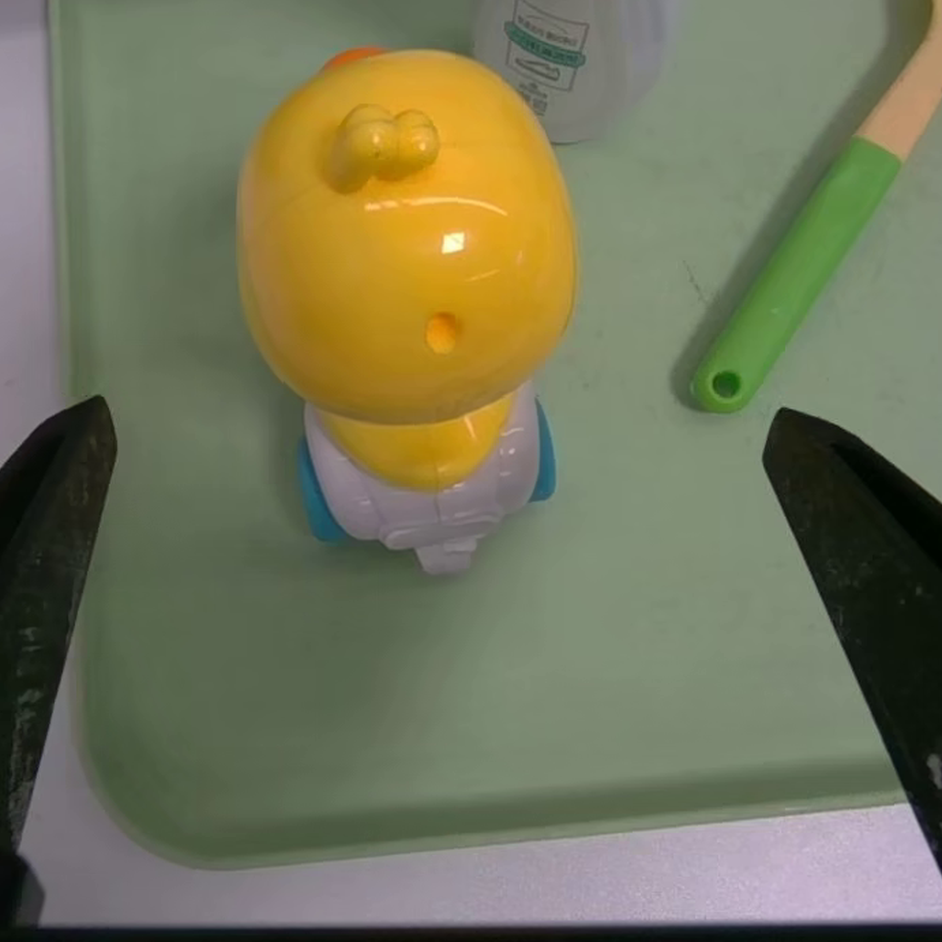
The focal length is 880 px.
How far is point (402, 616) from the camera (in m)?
0.21
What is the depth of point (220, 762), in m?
0.20
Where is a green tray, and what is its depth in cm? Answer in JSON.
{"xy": [589, 671], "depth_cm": 20.4}
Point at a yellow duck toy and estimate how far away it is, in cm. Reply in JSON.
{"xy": [405, 248], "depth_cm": 10.5}
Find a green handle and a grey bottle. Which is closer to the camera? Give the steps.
Green handle: pixel (794, 274), depth ≈ 20.8 cm
Grey bottle: pixel (575, 42), depth ≈ 18.7 cm
Depths: 18.7 < 20.8
Answer: grey bottle
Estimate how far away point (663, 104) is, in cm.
23.1
